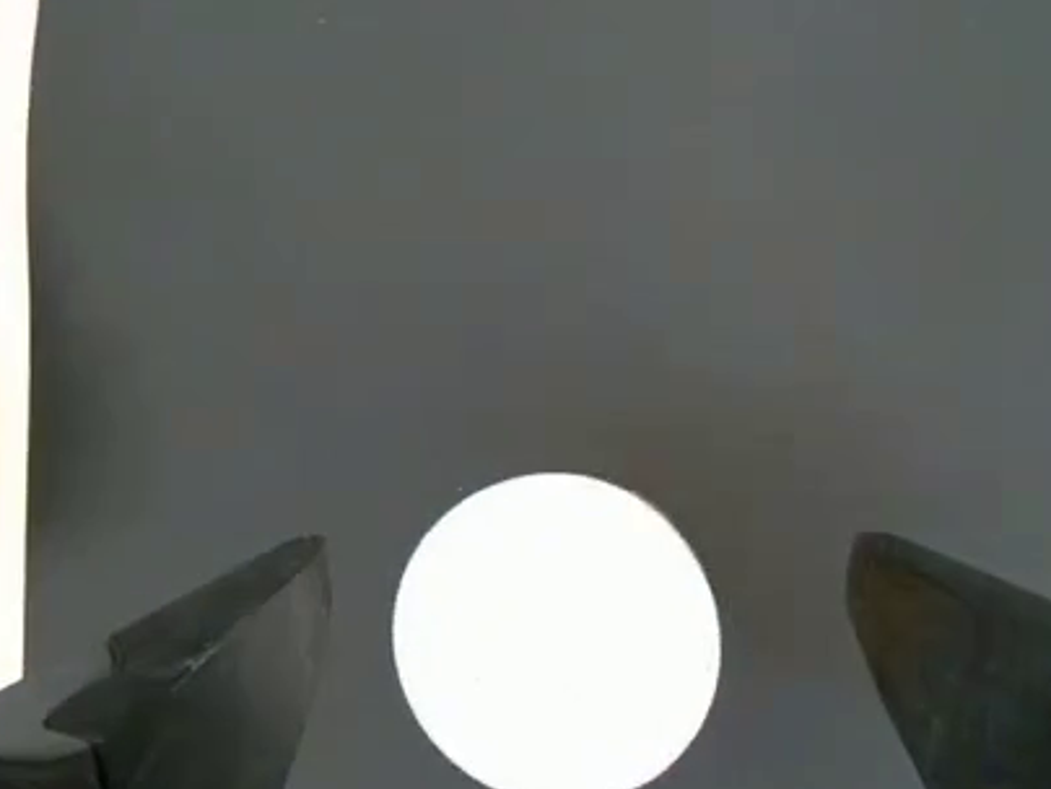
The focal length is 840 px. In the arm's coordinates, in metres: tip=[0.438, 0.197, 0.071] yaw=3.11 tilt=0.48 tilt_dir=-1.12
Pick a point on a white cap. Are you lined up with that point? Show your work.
White cap: pixel (556, 639)
Going straight down, the gripper lands at: (597, 557)
Error right in the image ≈ -0.006 m
Error up in the image ≈ -0.012 m
Image right, in the arm's axes = (cos(yaw), sin(yaw)) = (cos(3.11), sin(3.11)) = (-1.000, 0.032)
Image up, in the arm's axes = (-sin(yaw), cos(yaw)) = (-0.032, -1.000)
Move = error right × image right + error up × image up = -0.006 × (-1.000, 0.032) + (-0.012) × (-0.032, -1.000) = (0.006, 0.012) m
New position = tip + move = (0.438, 0.197) + (0.006, 0.012) = (0.444, 0.209) m
Length of the move = √(0.006² + 0.012²) = 0.013 m
Lined up (within 0.02 m)? 0.013 < 0.02, so yes
